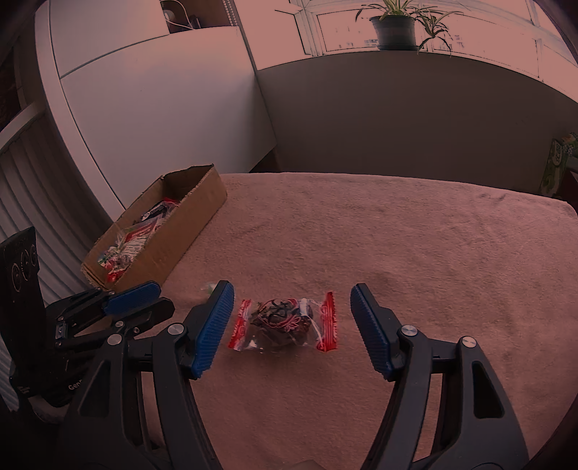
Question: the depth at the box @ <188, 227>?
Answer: Seen from the camera, the box @ <188, 227> lies at a depth of 29.2cm.

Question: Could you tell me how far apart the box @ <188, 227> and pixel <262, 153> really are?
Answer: Measured point to point, the box @ <188, 227> and pixel <262, 153> are 56.4cm apart.

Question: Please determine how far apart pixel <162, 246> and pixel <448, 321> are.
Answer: Between pixel <162, 246> and pixel <448, 321>, the distance is 32.1cm.

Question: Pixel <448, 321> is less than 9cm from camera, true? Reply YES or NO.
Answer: NO

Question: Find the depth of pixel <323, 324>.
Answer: In this image, the depth of pixel <323, 324> is roughly 15.8cm.

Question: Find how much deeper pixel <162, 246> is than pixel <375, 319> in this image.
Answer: Behind pixel <375, 319>, at a greater camera distance, sits pixel <162, 246>, by 16.9cm.

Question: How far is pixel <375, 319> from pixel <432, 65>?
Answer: The vector from pixel <375, 319> to pixel <432, 65> has a length of 71.3cm.

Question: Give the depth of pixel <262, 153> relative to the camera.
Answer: The estimated depth of pixel <262, 153> from the camera is 78.3cm.

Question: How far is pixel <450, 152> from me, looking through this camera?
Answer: In this image, the depth of pixel <450, 152> is roughly 56.6cm.

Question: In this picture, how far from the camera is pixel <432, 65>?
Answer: Along the camera's viewing axis, pixel <432, 65> is 41.1cm out.

